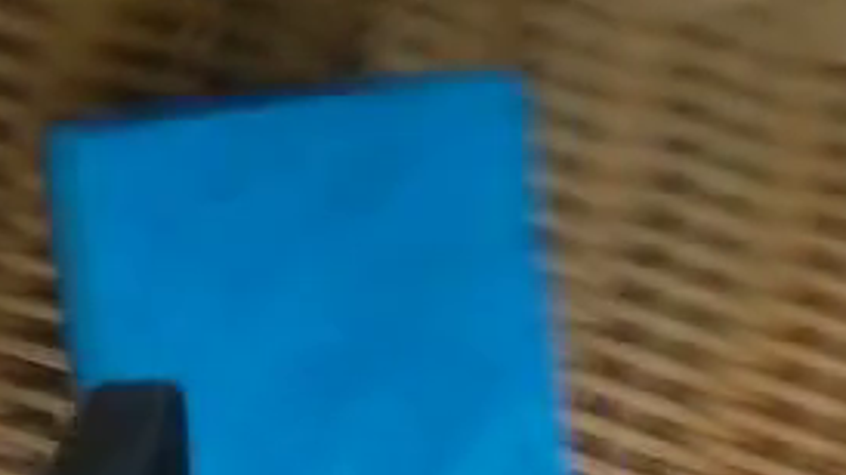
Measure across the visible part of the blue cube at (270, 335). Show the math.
Physical size ≈ 5.2 cm
Edge pixels: (73, 362), (551, 299)
Size in the image = √((551 - 73)² + (362 - 299)²) = 482 px
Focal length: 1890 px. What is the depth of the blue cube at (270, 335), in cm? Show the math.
Distance from the camera = focal length · physical size / size in the image = 1890 · 5.2 / 482 = 20.4 cm
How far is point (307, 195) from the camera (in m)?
0.202
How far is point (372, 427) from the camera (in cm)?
20.4
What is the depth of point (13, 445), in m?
0.249
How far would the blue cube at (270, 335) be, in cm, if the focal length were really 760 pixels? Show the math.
Distance from the camera = focal length · physical size / size in the image = 760 · 5.2 / 482 = 8.2 cm
